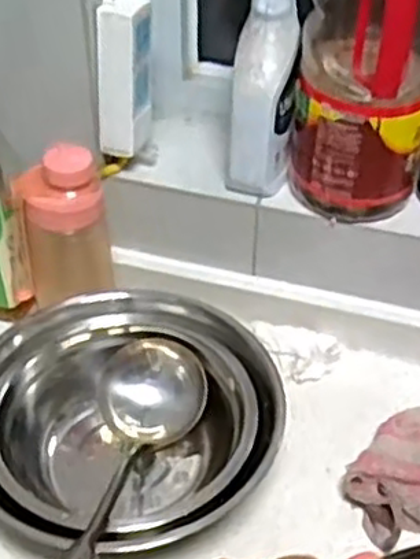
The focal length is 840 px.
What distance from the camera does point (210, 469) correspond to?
26.74 inches

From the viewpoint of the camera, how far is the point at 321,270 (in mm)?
799

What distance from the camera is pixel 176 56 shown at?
802mm

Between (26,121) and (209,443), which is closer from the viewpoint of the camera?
(209,443)

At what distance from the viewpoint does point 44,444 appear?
68.1 cm

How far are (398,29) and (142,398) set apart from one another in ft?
1.191

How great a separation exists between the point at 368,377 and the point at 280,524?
0.177 m

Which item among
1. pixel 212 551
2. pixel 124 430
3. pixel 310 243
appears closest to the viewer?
pixel 212 551

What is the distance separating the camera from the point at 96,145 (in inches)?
29.71

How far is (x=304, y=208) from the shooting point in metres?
0.756

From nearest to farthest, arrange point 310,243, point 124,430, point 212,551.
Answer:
point 212,551
point 124,430
point 310,243

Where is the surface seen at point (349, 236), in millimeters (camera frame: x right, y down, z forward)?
(131, -41, 789)

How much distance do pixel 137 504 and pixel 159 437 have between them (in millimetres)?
58

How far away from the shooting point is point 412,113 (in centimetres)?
66.8

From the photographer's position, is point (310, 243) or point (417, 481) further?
point (310, 243)

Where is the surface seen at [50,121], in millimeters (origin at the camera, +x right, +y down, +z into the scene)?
(-146, -145, 794)

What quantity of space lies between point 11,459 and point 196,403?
0.160m

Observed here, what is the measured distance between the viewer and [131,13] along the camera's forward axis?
2.274 feet

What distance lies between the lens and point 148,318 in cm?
70.2

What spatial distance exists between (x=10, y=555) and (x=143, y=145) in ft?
1.217

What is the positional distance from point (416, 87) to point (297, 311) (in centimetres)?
24.9

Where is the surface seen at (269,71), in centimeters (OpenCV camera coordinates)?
(4.9, -16.9, 69.1)

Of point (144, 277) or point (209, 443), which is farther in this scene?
point (144, 277)
